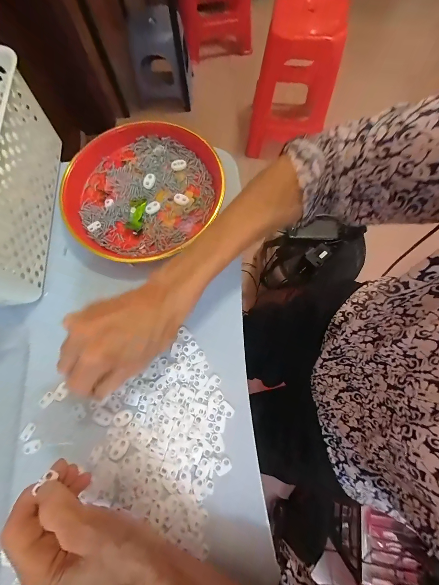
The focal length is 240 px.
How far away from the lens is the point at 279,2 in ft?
2.855

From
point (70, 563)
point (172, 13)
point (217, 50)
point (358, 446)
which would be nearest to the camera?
point (70, 563)

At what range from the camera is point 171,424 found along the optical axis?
10.51 inches

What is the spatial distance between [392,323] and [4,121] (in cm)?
48.4

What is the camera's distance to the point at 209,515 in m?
0.244

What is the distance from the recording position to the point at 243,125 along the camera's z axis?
1.752 metres

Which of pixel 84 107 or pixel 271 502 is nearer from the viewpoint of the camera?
pixel 271 502

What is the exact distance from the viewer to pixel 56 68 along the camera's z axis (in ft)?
4.252

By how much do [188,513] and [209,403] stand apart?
0.103 meters

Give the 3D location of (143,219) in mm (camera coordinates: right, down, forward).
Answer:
(-105, -101, 337)

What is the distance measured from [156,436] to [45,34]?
1832mm

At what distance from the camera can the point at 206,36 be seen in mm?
1583

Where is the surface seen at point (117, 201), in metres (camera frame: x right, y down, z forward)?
(-0.147, -0.131, 0.351)

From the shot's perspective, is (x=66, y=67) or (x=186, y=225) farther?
(x=66, y=67)

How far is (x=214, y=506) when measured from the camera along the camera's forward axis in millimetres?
247

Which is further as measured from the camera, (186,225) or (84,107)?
(84,107)

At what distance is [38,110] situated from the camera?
322 mm

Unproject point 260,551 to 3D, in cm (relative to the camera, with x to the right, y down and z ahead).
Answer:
(4.1, 25.7, 24.1)

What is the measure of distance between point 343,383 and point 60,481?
0.342 meters

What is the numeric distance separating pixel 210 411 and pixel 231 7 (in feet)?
8.467

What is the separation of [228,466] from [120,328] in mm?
189

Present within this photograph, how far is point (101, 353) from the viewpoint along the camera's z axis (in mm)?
192

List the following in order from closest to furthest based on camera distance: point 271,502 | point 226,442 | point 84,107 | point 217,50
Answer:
point 226,442 → point 271,502 → point 84,107 → point 217,50
